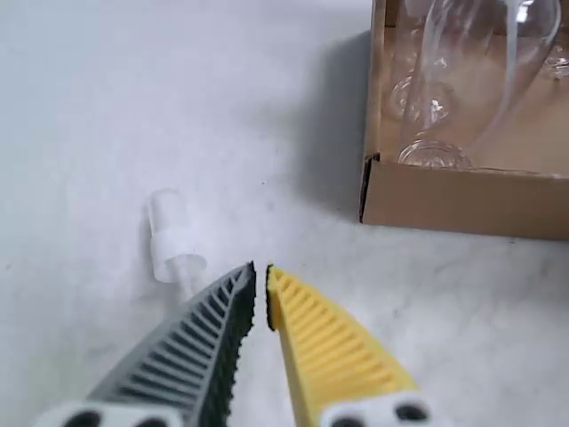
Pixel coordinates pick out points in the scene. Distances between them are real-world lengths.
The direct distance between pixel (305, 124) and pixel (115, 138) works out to 10.7 cm.
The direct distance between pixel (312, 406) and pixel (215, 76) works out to 21.2 cm.
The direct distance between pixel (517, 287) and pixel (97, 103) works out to 24.2 cm.
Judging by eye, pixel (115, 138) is 22.6 cm from the camera.
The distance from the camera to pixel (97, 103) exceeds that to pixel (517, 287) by 7.9 cm.
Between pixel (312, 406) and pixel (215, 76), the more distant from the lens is pixel (215, 76).
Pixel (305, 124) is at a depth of 21.9 cm.
